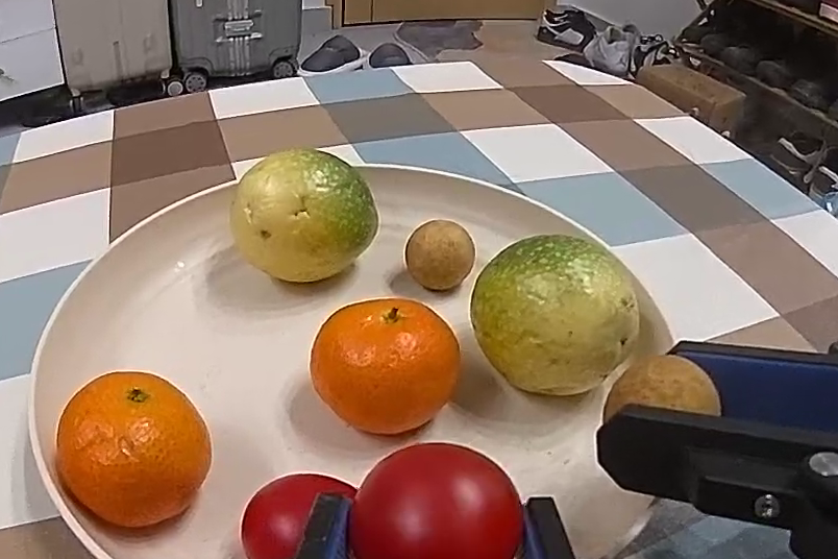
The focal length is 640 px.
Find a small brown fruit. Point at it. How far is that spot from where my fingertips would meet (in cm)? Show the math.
Where the fingertips would meet: at (433, 516), depth ≈ 13.1 cm
Small brown fruit: at (440, 254), depth ≈ 25.3 cm
Forward = object depth - fingertip depth = 25.3 - 13.1 = 12.2 cm
Right of the fingertips ≈ 0.2 cm
Down from the fingertips ≈ -7.2 cm
Straight-line distance = √(forward² + right² + down²) = √(12.2² + 0.2² + (-7.2)²) = 14.2 cm
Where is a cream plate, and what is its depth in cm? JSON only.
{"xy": [162, 320], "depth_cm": 23.8}
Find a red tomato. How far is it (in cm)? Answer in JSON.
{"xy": [276, 524], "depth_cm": 14.9}
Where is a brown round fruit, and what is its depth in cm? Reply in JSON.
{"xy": [662, 388], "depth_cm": 14.9}
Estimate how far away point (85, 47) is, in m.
1.42
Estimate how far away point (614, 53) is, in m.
1.95
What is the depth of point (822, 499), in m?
0.10
